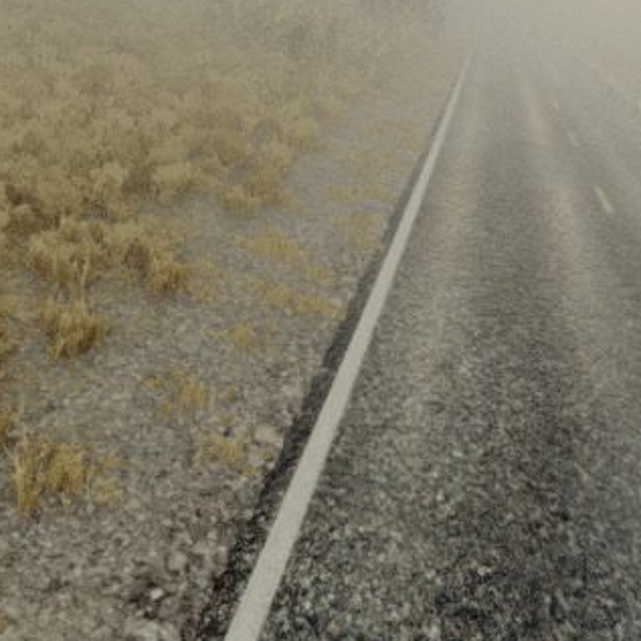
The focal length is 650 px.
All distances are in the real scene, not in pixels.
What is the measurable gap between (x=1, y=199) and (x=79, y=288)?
172 centimetres

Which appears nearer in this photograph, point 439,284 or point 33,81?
point 439,284

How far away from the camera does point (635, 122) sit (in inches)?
1053

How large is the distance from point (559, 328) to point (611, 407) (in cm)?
137

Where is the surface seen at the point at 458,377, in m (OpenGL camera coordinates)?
(1.32, -0.50, -6.34)

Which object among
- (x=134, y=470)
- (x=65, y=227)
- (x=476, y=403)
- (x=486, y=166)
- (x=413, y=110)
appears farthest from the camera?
(x=413, y=110)

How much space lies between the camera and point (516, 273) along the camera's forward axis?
28.7 ft

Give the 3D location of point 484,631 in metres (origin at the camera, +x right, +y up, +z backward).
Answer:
(0.97, -1.79, -4.16)

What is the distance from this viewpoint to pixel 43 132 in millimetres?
8268

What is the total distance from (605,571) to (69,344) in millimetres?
4275

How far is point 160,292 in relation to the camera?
6424 mm

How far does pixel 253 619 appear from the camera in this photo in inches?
154

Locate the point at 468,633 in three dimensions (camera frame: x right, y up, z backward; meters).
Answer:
(0.87, -1.79, -4.13)

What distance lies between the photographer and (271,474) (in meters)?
4.95

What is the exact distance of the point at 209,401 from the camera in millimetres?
5471

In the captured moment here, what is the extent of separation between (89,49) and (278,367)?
10.2 metres

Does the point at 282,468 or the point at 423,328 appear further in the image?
the point at 423,328

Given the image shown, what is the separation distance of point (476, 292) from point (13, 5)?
12978mm

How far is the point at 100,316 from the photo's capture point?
214 inches

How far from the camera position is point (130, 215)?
24.9 feet

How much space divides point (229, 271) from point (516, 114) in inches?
595

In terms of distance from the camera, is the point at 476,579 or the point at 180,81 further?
the point at 180,81

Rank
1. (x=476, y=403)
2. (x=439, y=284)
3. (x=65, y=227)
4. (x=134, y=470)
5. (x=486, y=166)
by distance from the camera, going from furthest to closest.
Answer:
(x=486, y=166) > (x=439, y=284) > (x=65, y=227) > (x=476, y=403) > (x=134, y=470)
